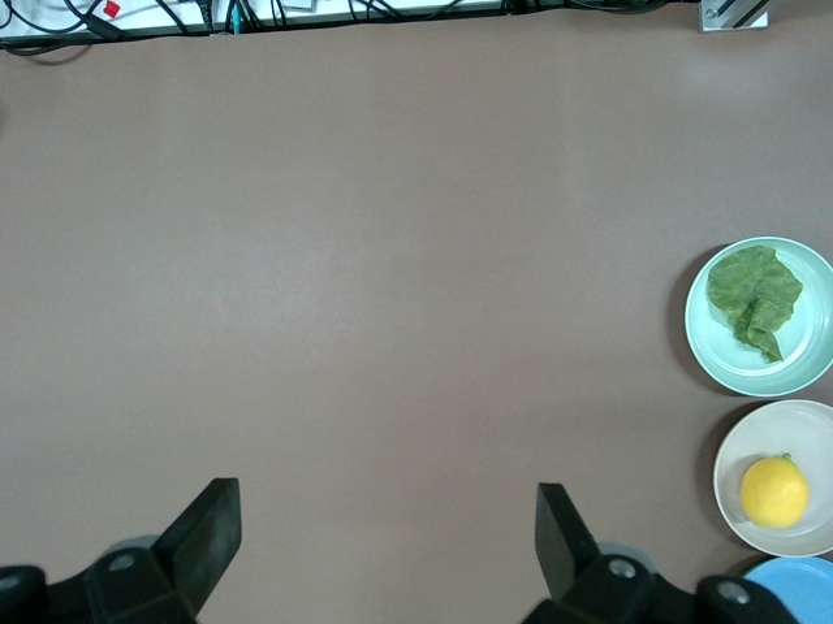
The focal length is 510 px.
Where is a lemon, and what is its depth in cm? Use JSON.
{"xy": [773, 486], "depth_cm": 59.1}
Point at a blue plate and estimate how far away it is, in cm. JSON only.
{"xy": [799, 581], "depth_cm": 63.7}
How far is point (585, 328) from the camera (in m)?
0.651
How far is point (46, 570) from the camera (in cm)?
67.9
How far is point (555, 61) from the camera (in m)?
0.646
